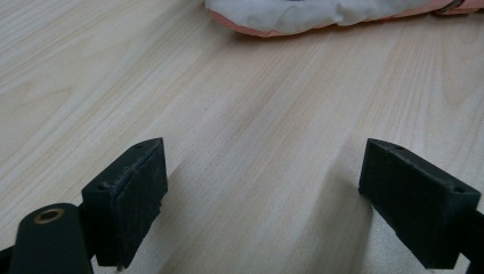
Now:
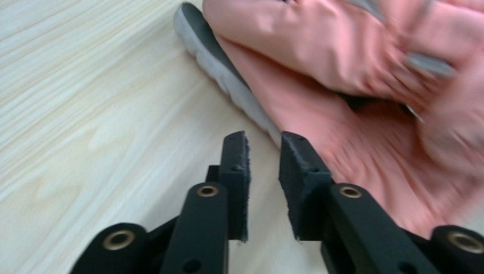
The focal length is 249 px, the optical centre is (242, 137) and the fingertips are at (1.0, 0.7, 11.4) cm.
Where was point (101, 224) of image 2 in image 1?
[93, 121]
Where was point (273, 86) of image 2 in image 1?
out of view
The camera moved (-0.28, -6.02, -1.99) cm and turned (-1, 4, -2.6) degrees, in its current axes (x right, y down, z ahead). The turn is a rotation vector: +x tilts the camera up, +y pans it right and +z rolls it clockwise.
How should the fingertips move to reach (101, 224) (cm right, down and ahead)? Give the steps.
Same point in image 1: (93, 121)
Lens distortion: small
With the camera's turn undone = (93, 121) rotated by (1, -4, 2.6) degrees = (69, 108)
Disparity in y = 108 − 224 = -116 px
Pixels from centre = 108 − 137 = -29 px
Depth = (focal length × move down − pixels from centre × move ahead) ÷ disparity = (249 × (-6.02) − (-29) × (-1.99)) ÷ (-116) = (-1498.98 − 57.71) ÷ (-116) = -1556.69 ÷ (-116) = 13.4 cm
Right of the camera = (x − centre x) × depth ÷ focal length = (101 − 242) × 13.4 ÷ 249 = -7.6 cm
Down from the camera = (y − centre y) × depth ÷ focal length = (224 − 137) × 13.4 ÷ 249 = 4.7 cm
Offset = (right, down, depth) − fingertips = (-7.6, 4.7, 13.4) − (1.0, 0.7, 11.4) = (-8.6, 4.0, 2.0) cm
Would the fingertips close on that exact spot? no
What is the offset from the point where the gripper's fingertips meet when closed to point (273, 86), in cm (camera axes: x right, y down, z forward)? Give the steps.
Same point in image 1: out of view, so can't triangulate
Depth ≈ 14.1 cm
Right of the camera = (x − centre x) × depth ÷ focal length = (273 − 242) × 14.1 ÷ 249 = 1.8 cm
Down from the camera = (y − centre y) × depth ÷ focal length = (86 − 137) × 14.1 ÷ 249 = -2.9 cm
Offset = (right, down, depth) − fingertips = (1.8, -2.9, 14.1) − (1.0, 0.7, 11.4) = (0.8, -3.6, 2.7) cm
Would the fingertips close on that exact spot? no
